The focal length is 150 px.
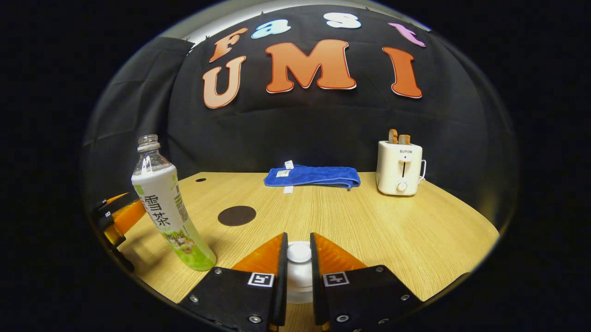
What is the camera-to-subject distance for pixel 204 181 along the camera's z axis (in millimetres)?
623

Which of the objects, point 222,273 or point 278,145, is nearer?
point 222,273

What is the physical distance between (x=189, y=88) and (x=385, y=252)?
1.189 metres

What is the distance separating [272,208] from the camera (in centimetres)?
36.9

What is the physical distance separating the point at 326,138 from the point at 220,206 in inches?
19.81

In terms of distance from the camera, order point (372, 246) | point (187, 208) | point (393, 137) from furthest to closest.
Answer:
1. point (393, 137)
2. point (187, 208)
3. point (372, 246)

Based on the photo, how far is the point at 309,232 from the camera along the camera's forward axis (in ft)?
0.849

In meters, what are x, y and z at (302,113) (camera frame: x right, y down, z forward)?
(0.026, -0.278, 0.600)

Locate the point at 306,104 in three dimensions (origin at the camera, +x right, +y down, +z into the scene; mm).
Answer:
(43, -318, 579)

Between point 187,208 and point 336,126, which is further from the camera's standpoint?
point 336,126

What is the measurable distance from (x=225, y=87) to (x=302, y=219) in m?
0.801

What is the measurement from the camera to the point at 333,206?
359 millimetres

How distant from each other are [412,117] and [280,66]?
0.641 meters

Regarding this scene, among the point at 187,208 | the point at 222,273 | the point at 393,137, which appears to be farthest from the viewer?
the point at 393,137

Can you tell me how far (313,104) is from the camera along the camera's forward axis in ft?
1.876

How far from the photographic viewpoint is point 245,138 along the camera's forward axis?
707 millimetres

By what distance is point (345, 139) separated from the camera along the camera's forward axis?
597 mm

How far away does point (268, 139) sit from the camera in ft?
2.249

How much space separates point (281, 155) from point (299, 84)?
386 millimetres

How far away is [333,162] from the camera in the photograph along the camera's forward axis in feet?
2.136

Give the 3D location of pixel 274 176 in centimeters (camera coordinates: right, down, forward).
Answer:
(-9.0, 3.1, 60.6)

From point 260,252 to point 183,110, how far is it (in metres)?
1.045

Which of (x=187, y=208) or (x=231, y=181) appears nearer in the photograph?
(x=187, y=208)
